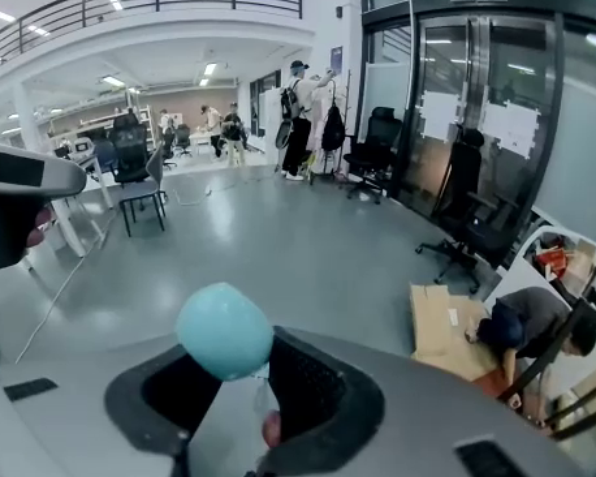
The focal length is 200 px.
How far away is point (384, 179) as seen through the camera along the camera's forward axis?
3015 millimetres

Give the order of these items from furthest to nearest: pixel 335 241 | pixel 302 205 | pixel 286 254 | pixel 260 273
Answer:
pixel 302 205 > pixel 335 241 > pixel 286 254 > pixel 260 273

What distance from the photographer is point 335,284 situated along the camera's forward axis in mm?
1397

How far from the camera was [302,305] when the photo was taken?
1219mm

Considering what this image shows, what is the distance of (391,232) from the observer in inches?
81.85

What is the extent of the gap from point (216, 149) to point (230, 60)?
7.446 ft

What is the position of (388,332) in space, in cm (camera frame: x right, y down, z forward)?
(55.7, 56.1, 112.3)

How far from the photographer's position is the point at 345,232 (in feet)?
6.494

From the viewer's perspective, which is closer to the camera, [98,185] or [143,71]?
[98,185]

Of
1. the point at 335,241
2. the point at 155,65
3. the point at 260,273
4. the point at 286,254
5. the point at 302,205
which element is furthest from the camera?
the point at 155,65

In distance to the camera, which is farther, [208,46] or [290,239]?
[208,46]

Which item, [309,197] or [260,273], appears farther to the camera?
[309,197]

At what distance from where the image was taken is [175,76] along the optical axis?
3.665 metres

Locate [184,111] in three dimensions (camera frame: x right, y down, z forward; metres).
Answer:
(-3.257, -3.853, 4.556)

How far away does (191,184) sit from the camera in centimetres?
267.1

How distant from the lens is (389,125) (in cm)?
243.4

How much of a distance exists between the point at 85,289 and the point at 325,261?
189.4 cm

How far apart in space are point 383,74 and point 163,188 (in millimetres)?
3790

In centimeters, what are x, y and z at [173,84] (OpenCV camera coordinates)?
(-333.7, -446.9, 393.3)

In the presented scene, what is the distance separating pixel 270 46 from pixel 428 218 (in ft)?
13.979

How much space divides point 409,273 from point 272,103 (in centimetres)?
400.3

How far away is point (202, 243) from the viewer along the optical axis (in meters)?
1.562

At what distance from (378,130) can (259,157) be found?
9.467 ft
